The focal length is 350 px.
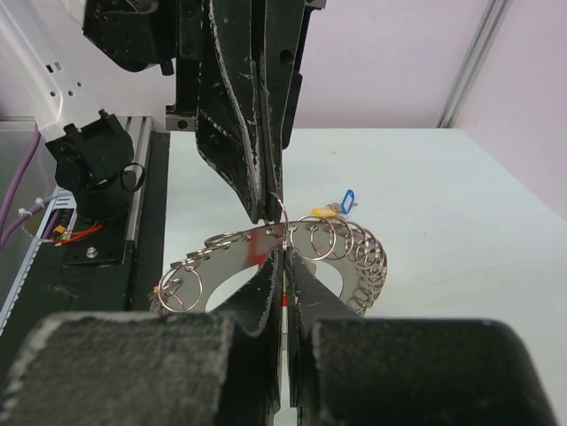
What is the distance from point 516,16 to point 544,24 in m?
0.072

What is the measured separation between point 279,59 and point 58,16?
0.615 meters

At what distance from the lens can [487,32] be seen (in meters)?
0.739

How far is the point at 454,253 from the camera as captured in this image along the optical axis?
0.535 metres

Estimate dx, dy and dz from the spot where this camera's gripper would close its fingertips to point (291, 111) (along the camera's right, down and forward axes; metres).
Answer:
(0.003, -0.076, 0.050)

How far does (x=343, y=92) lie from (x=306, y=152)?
0.191 m

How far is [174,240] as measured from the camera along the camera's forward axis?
1.622 feet

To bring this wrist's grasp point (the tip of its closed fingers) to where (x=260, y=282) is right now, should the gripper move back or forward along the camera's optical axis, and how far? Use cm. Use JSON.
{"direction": "back", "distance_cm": 4.7}

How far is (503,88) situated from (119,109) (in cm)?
80.3

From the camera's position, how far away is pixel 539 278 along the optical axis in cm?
51.3

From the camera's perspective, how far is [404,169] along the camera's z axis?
0.697 meters

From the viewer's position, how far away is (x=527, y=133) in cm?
67.2

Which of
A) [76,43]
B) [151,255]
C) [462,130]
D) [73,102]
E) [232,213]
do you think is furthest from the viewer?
[462,130]

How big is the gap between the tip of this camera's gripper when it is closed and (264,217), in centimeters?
2.8

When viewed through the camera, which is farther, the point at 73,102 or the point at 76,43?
the point at 76,43

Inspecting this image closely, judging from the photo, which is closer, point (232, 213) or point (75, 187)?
point (75, 187)

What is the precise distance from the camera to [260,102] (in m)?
0.173

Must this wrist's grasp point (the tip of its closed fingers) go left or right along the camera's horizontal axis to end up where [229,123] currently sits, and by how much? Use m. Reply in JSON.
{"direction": "left", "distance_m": 0.031}

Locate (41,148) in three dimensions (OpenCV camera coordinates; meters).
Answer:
(-0.446, -0.119, 0.619)

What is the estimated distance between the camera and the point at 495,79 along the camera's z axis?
2.423 feet

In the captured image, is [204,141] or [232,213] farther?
[232,213]

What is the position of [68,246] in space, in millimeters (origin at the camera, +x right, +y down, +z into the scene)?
(-292, 42, 457)

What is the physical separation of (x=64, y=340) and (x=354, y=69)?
81.4 centimetres

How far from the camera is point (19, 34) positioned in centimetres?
35.5

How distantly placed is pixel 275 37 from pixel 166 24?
0.138 meters

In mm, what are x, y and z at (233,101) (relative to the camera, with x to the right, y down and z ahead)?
(-27, -55, 169)

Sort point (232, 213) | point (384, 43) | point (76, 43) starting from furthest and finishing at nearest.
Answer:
point (384, 43) > point (76, 43) > point (232, 213)
